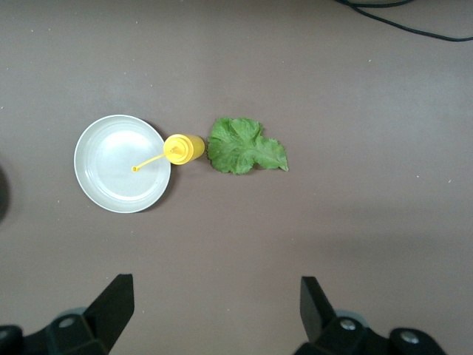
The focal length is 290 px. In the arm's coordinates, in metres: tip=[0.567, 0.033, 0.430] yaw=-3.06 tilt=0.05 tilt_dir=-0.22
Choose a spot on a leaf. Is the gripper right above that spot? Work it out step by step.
Leaf: pixel (239, 147)
Where the gripper would land: (241, 186)
Gap right in the image: about -0.004 m
Gap up in the image: about 0.081 m
Image right, in the arm's axes = (cos(yaw), sin(yaw)) = (cos(-3.06), sin(-3.06)) = (-0.997, -0.082)
Image up, in the arm's axes = (-sin(yaw), cos(yaw)) = (0.082, -0.997)
Move = gap right * image right + gap up * image up = -0.004 * (-0.997, -0.082) + 0.081 * (0.082, -0.997) = (0.011, -0.080) m
Goal = tip + move = (0.567, 0.033) + (0.011, -0.080) = (0.578, -0.047) m
Length of the move = sqrt(0.011^2 + (-0.080)^2) = 0.081 m
Lined up (within 0.02 m)? 0.081 >= 0.02, so no
